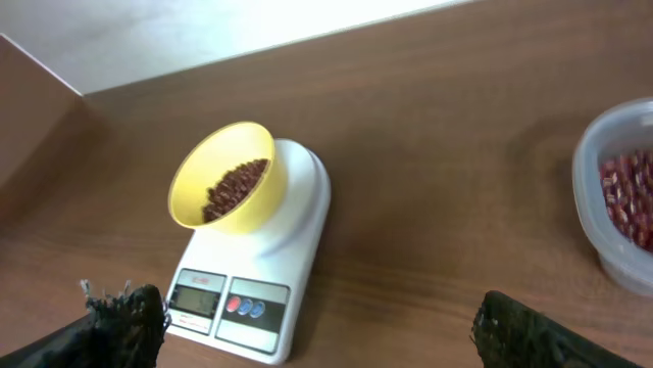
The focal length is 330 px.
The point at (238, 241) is 1.6 inches above the tabletop.
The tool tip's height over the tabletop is 7.2 inches.
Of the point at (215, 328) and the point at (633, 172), the point at (633, 172) is higher.
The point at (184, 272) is 0.9 inches above the tabletop.
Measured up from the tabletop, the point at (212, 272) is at 0.9 inches.
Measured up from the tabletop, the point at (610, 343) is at 0.0 inches.
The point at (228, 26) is 2.3 inches above the tabletop.
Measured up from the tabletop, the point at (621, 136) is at 2.4 inches.
